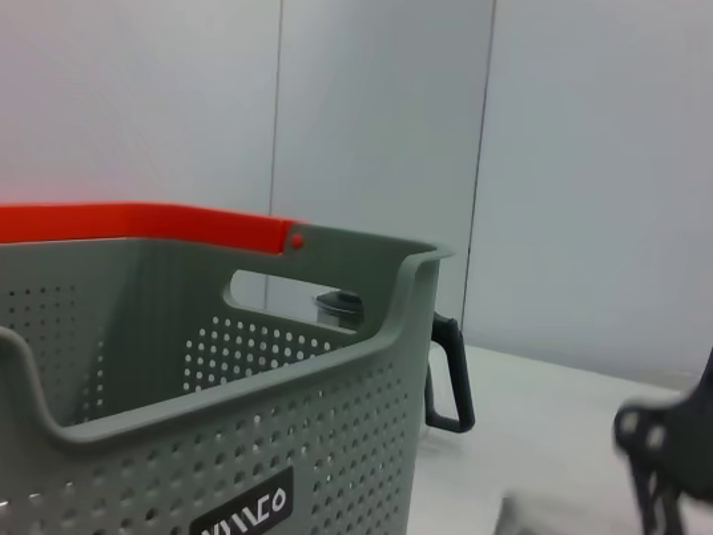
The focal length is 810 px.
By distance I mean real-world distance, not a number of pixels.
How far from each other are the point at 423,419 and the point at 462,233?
15.82 inches

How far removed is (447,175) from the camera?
98.5 cm

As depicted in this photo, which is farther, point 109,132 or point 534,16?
point 534,16

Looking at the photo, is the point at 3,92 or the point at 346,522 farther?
the point at 3,92

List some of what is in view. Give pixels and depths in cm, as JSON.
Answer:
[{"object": "bin wall", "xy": [314, 478], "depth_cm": 34.1}]

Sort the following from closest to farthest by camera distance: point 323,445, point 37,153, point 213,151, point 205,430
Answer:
point 205,430 → point 323,445 → point 37,153 → point 213,151

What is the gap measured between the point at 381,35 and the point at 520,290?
1.222 ft

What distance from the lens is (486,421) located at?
2.455ft

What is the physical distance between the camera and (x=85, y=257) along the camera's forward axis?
52.4 centimetres

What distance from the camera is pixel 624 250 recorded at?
37.56 inches

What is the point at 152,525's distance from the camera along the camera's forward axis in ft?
0.874

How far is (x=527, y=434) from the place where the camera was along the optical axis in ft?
2.362

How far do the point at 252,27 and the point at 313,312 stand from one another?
0.278 meters

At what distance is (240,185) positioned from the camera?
0.671 meters

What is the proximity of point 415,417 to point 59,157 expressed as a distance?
28.3 centimetres

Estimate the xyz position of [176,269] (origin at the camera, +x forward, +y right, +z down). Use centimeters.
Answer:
(55.2, -12.4, 0.1)

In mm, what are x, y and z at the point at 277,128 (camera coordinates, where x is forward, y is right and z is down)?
(703, -69, -121)

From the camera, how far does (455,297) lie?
1.047m
